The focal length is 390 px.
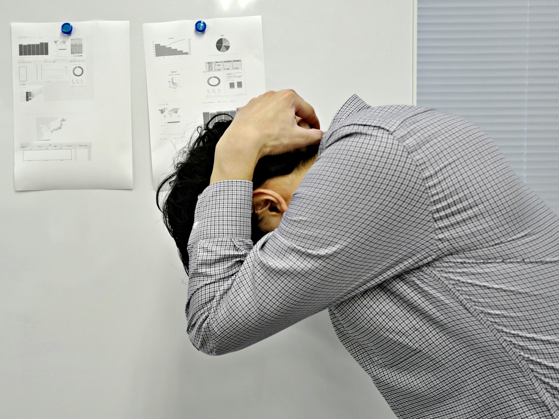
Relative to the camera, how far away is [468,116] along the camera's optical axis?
1.17 m

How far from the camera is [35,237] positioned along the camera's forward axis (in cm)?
93

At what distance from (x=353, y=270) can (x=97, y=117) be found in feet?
2.41

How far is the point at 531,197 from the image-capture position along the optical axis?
0.50 meters

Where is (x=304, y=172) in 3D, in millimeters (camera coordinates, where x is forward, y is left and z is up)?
(621, -39, 58)

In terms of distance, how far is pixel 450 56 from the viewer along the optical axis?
116 cm

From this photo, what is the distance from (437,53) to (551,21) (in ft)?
1.14

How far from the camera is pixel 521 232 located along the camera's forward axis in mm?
466

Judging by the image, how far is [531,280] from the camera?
466mm

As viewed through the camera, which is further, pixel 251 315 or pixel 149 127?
pixel 149 127

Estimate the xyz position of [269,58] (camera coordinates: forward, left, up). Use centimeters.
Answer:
(90, 2, 35)

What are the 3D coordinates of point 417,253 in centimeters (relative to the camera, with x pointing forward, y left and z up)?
(47, -16, -5)

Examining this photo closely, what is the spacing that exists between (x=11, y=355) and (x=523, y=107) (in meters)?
1.53

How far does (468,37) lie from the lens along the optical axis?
1155mm

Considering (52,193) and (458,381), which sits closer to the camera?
(458,381)

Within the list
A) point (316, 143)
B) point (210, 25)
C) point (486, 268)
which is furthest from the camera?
point (210, 25)

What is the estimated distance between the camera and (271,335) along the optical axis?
56 centimetres

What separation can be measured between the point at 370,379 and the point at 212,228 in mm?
636

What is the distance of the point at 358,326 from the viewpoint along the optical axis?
55cm

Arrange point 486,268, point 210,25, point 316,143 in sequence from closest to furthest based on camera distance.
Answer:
point 486,268 → point 316,143 → point 210,25

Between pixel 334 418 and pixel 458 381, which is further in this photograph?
pixel 334 418

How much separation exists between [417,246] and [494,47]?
0.98 meters

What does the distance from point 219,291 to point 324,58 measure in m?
0.62
